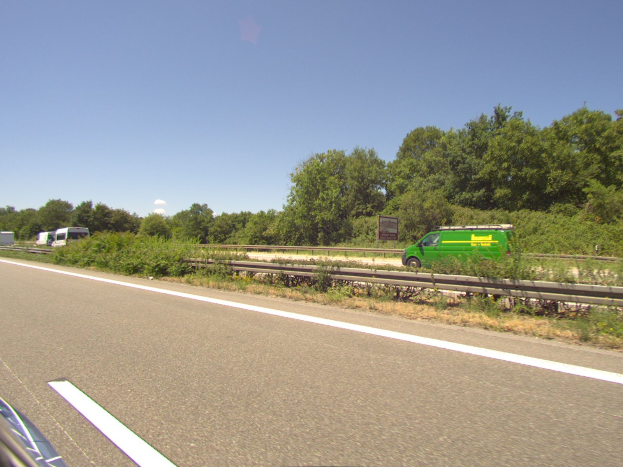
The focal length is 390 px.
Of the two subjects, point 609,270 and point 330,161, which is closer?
point 609,270

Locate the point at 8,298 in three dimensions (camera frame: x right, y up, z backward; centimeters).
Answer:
(-769, -160, -1029)

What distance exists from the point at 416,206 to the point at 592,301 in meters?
27.9

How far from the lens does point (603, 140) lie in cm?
3023

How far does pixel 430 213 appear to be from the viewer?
114 feet

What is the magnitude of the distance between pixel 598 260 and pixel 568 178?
1089 inches

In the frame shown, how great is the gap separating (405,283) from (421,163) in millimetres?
35839

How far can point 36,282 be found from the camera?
14013mm

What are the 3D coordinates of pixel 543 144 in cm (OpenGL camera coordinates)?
(1899, 705, -3085)

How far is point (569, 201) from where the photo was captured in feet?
97.2

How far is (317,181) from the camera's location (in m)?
46.6

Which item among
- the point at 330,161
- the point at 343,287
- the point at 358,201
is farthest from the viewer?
the point at 330,161

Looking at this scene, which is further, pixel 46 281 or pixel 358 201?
pixel 358 201

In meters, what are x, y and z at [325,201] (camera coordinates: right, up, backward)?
(1.65, 3.57, -44.04)

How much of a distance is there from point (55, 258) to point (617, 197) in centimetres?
3570

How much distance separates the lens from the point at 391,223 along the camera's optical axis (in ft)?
109

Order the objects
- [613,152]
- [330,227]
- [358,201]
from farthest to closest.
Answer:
[358,201], [330,227], [613,152]

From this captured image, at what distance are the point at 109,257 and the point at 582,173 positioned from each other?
3297 cm

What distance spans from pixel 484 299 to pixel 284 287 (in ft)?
18.9

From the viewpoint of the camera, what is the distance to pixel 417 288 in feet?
27.2

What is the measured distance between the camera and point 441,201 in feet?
108

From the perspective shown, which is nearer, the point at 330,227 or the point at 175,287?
the point at 175,287

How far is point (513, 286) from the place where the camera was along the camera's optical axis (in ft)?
22.5
